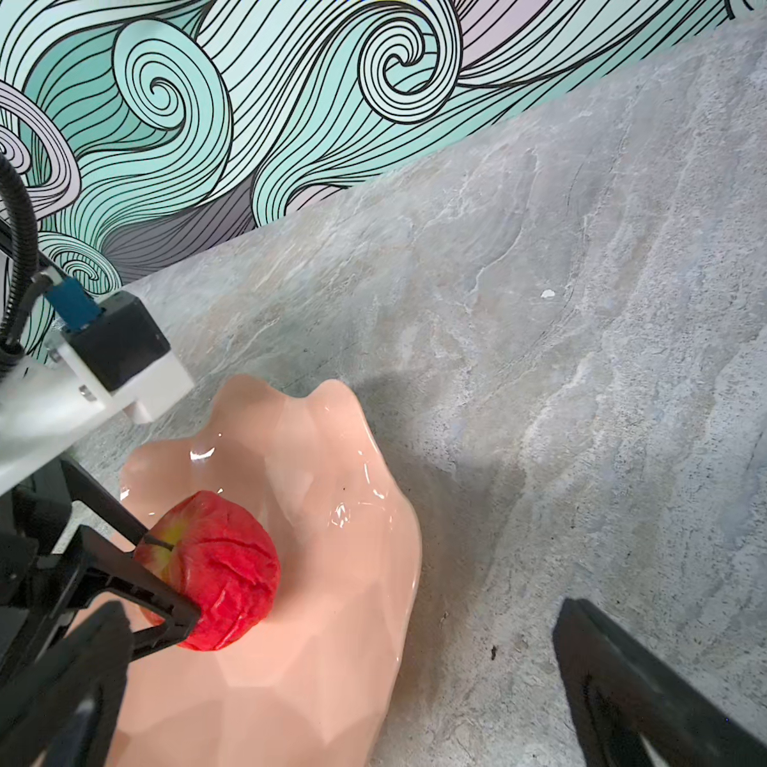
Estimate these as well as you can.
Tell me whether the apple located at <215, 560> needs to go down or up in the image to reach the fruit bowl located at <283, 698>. down
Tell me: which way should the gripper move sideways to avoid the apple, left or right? right
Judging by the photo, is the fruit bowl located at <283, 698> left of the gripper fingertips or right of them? left
